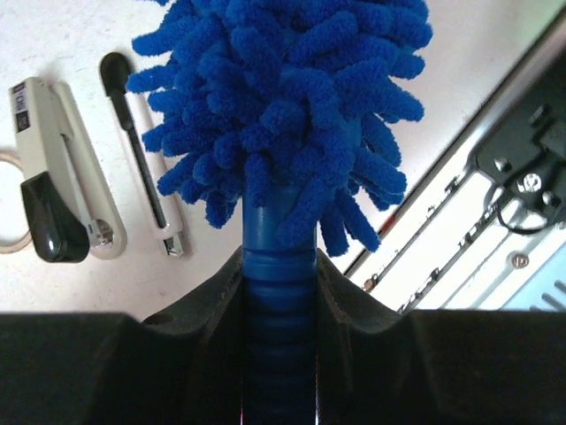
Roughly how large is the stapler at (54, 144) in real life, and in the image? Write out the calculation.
Physical size ≈ 14.7 cm
Edge pixels: (36, 77), (85, 258)
Apparent size = √((85 − 36)² + (258 − 77)²) = 188 px
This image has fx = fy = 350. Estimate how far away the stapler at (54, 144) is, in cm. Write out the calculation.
Depth = focal length × physical size / apparent size = 350 × 14.7 / 188 = 27.4 cm
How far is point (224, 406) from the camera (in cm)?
7.6
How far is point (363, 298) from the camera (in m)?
0.090
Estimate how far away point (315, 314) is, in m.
0.112
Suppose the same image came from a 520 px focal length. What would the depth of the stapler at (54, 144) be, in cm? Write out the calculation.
Depth = focal length × physical size / apparent size = 520 × 14.7 / 188 = 40.7 cm
